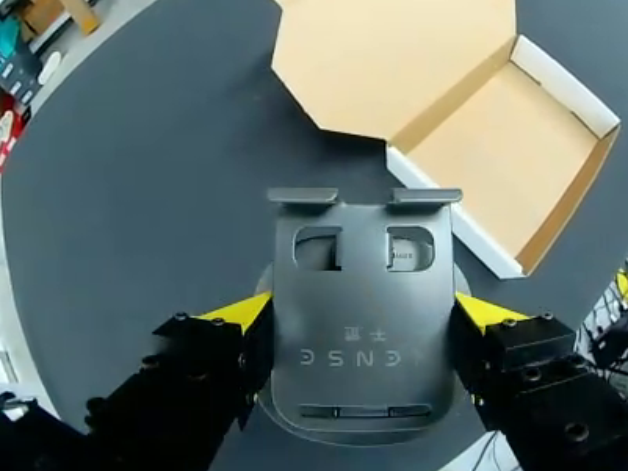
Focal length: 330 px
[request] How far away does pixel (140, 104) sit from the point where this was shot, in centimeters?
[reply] The camera is 34.3 centimeters from pixel (140, 104).
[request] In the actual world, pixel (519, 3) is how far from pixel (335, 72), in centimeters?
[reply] Best guess: 29.9 centimeters.
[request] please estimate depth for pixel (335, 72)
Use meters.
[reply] 0.222 meters.
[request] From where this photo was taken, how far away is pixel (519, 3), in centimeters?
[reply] 28.1 centimeters from the camera.
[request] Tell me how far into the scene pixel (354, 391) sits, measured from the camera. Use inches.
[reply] 3.6 inches.
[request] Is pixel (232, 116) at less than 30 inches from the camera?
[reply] Yep
